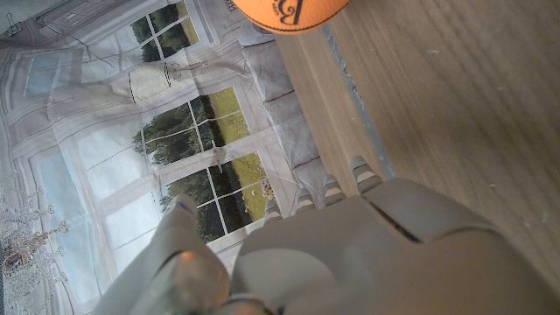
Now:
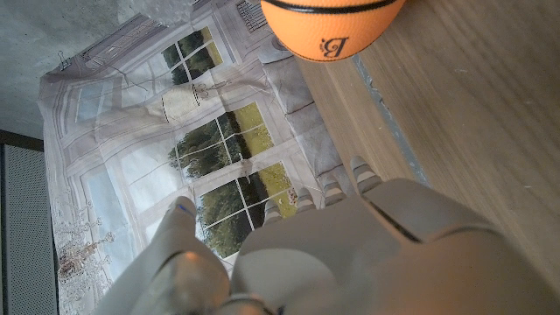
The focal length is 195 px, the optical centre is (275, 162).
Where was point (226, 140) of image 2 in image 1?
[198, 126]
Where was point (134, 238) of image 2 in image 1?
[92, 228]
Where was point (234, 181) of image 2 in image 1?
[205, 170]
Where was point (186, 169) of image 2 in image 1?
[152, 155]
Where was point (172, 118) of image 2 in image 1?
[140, 99]
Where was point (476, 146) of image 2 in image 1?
[443, 139]
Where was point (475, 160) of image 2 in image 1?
[442, 155]
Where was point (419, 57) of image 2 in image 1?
[391, 36]
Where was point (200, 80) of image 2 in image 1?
[173, 59]
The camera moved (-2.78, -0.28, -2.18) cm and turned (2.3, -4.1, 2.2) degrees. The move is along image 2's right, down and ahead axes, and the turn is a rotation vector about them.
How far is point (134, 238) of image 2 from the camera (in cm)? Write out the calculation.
Same point in image 1: (92, 228)
Lens distortion: small, but non-square pixels can throw off triangulation
Depth by eye ~ 51.4 cm
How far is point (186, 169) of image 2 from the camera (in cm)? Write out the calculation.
Same point in image 1: (152, 155)
Lens distortion: small
With the camera's turn undone = (152, 155) rotated by (-2.3, 4.1, -2.2) degrees = (171, 167)
Parallax in x = 171 - 186 = -15 px
Pixels from centre = 171 - 275 = -104 px
Depth = (focal length * move right - pixels from centre * move ahead) / parallax = (195 * (-2.78) - (-104) * (-2.18)) / (-15) = (-542.1 - 226.72) / (-15) = -768.82 / (-15) = 51.3 cm
